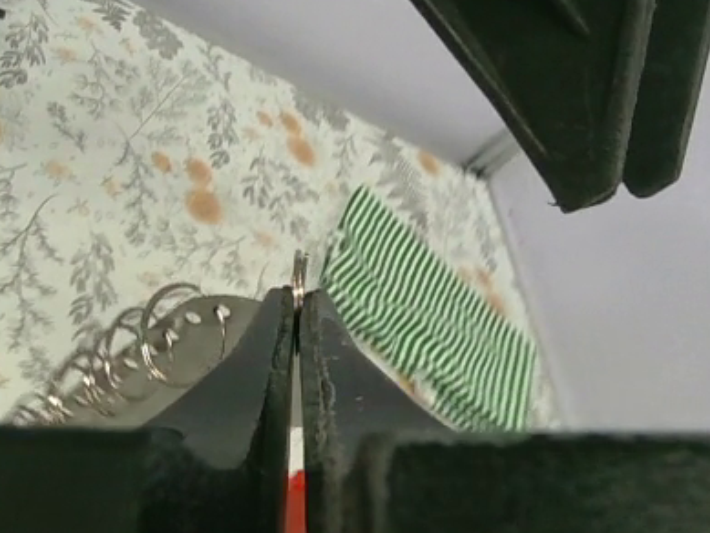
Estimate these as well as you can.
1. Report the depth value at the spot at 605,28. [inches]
5.7 in.
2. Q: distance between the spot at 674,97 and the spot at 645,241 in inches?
28.7 in.
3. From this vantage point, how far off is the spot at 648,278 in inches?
33.3 in.
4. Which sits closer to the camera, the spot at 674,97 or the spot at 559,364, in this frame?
The spot at 674,97.
